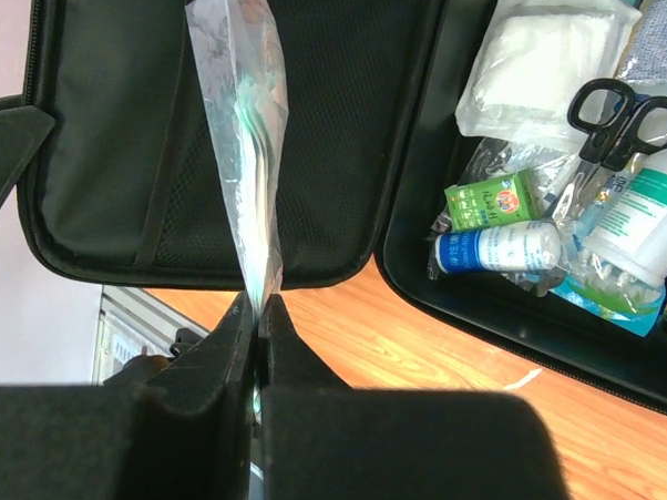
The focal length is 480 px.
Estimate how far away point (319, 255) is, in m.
0.301
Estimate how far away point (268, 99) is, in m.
0.135
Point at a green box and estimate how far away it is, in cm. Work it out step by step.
Position in the image: (491, 203)
Edge pixels: (449, 213), (532, 193)
Span in the image = √((532 - 449)² + (213 - 193)²) = 85 px
Real span ≈ 5.9 cm
Distance = focal length · real span / span in the image = 480 · 5.9 / 85 = 33.3 cm
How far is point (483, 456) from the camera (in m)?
0.031
